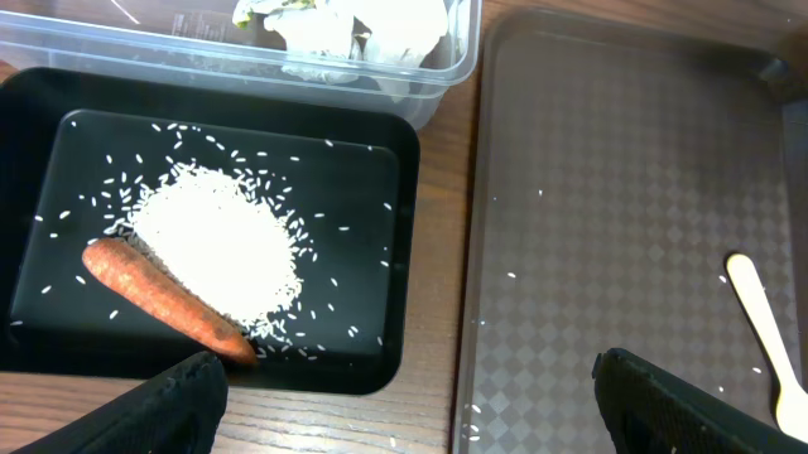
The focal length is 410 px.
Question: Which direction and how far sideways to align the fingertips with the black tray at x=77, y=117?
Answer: 0.24 metres left, more or less.

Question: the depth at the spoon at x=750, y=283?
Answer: About 0.33 metres from the camera.

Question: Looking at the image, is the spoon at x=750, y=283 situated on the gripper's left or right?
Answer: Right, no doubt.

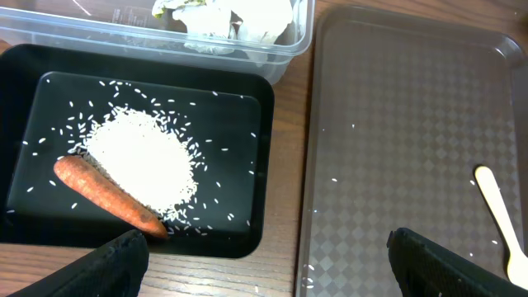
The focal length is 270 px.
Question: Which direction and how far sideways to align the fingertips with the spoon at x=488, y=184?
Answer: 0.28 metres right, more or less.

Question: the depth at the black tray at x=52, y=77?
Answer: About 0.30 metres from the camera.

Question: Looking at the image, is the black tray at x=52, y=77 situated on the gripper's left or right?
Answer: Left, no doubt.

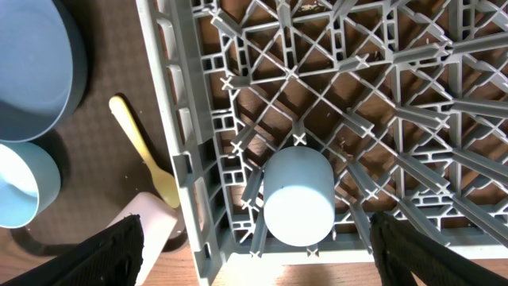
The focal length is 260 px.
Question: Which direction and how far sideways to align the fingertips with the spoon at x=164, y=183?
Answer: 0.11 metres left, more or less.

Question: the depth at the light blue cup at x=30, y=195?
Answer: About 0.38 metres from the camera.

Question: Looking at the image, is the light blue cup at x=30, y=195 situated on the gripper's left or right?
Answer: Left, no doubt.

